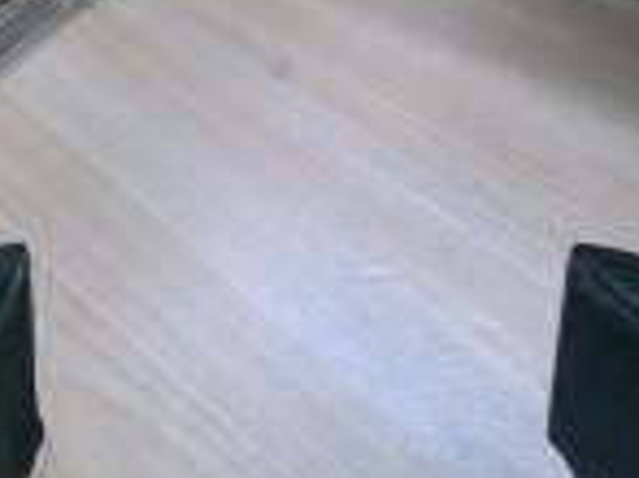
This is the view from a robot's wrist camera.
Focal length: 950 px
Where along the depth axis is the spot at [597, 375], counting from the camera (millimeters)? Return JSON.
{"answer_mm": 94}
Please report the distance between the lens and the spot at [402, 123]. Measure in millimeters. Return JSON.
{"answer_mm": 184}
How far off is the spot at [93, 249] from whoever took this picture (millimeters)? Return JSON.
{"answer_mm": 187}
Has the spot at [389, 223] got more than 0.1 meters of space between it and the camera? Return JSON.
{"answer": true}
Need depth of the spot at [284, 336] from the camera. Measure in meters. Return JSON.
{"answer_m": 0.163}
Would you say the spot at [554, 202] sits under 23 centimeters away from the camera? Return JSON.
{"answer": true}
